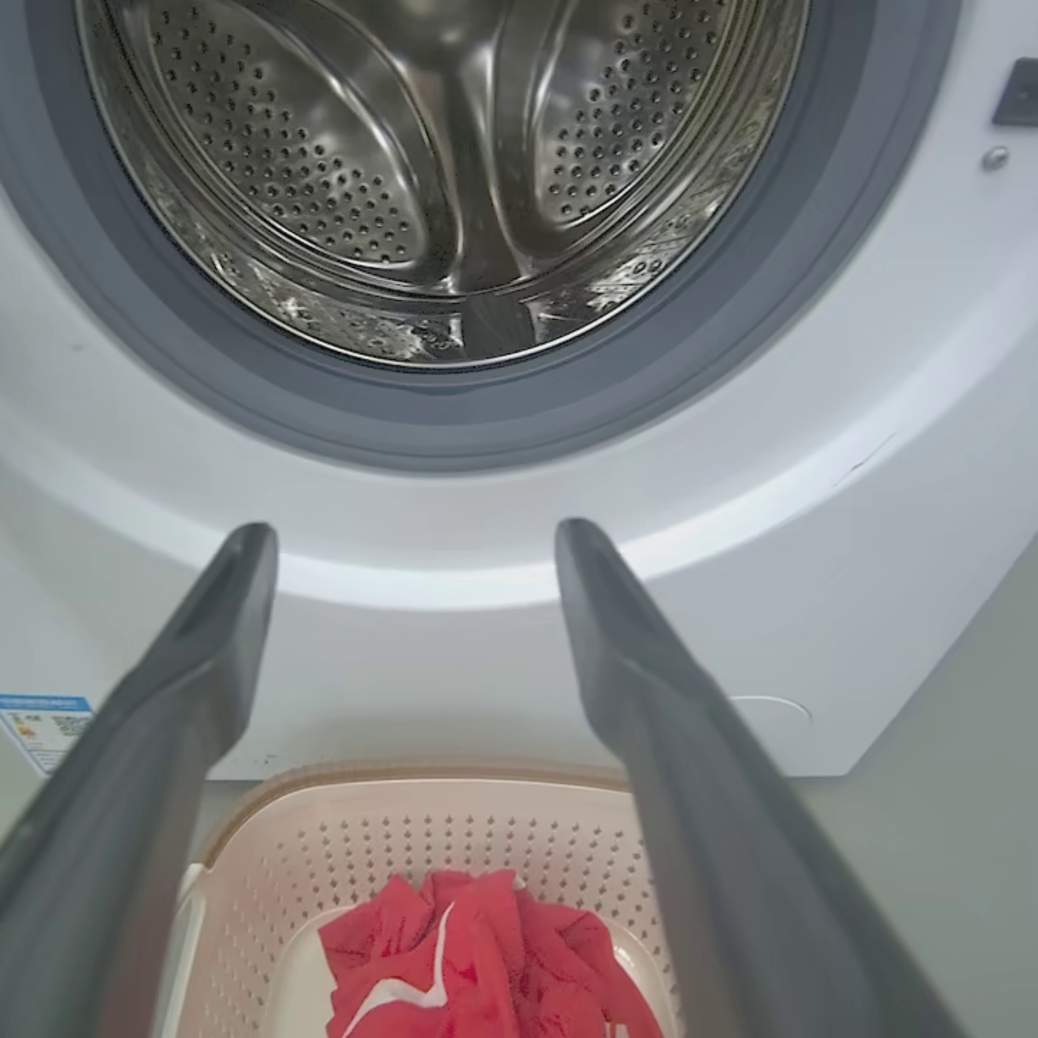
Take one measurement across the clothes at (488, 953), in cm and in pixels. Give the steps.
Actual span ~ 18.4 cm
Edges: (325, 953), (616, 953)
Span in the image = 616 - 325 = 291 px
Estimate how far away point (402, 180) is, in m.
0.638
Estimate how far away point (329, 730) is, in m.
0.477
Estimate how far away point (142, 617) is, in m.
0.401
